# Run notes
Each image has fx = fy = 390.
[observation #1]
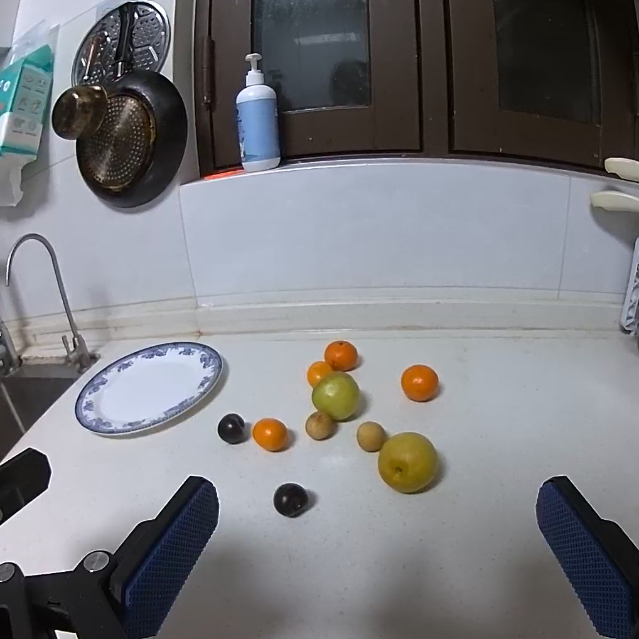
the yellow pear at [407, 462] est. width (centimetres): 5.1
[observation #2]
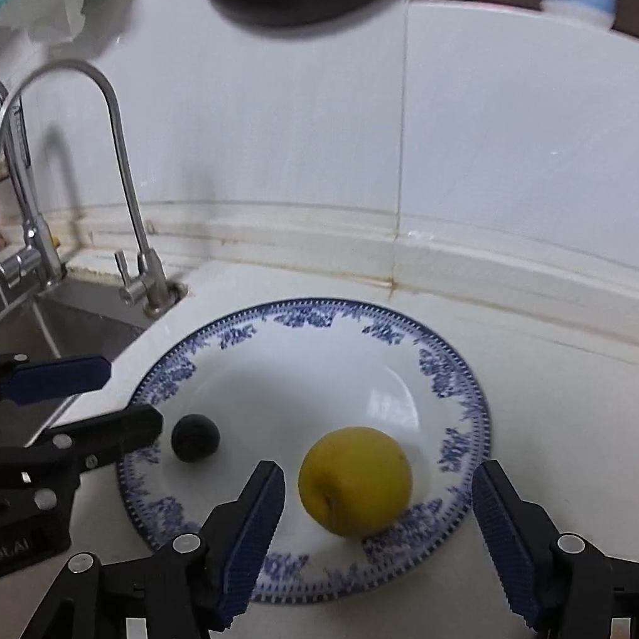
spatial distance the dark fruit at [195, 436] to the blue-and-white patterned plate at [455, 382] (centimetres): 15.3
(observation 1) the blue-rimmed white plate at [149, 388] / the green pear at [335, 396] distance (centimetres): 27.0
